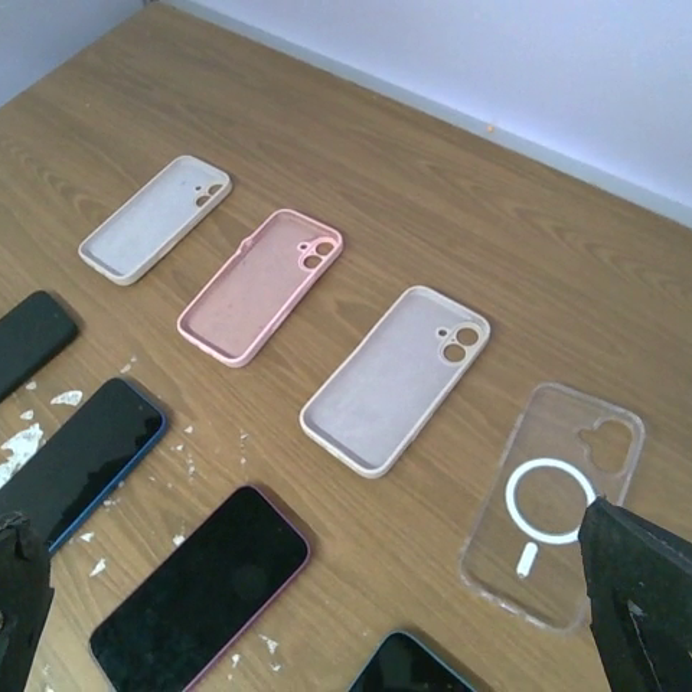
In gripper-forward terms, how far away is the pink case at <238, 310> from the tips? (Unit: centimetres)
Roughly 36.7 centimetres

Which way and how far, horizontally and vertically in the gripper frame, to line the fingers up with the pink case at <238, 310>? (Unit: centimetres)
Left 6.2 centimetres and down 10.9 centimetres

